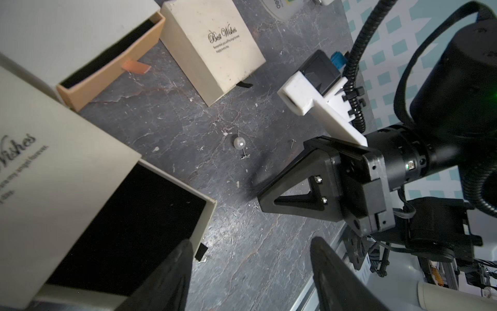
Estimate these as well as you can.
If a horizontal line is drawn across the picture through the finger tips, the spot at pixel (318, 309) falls below it.
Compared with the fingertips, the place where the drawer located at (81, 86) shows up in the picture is higher.
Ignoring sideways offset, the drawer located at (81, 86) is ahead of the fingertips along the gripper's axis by 4 cm.
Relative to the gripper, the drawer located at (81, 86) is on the left.
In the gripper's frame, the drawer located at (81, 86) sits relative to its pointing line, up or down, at 7 cm up.
